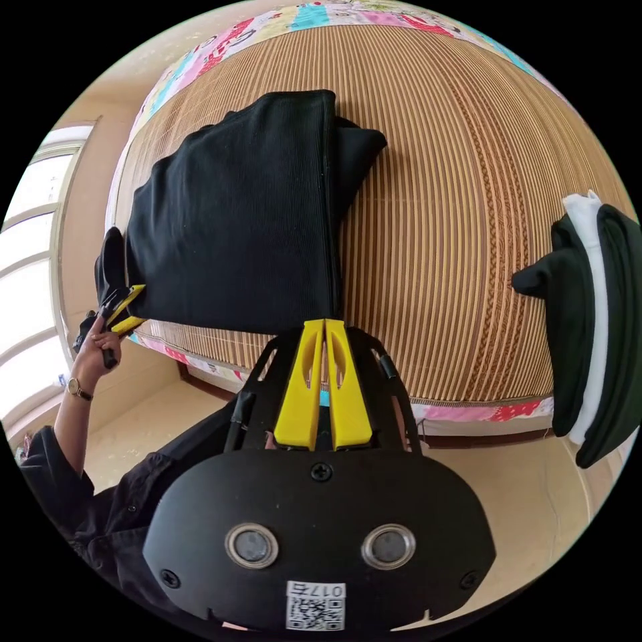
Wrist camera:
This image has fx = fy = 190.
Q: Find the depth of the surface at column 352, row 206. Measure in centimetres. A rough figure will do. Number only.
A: 18
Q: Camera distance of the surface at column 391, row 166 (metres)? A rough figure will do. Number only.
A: 0.16
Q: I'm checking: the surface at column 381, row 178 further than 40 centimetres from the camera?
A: No
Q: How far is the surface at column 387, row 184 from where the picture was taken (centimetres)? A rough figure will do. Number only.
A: 16
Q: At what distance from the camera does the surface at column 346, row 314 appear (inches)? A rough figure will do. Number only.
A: 9
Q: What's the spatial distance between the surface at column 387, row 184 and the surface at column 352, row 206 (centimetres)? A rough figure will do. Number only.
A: 5
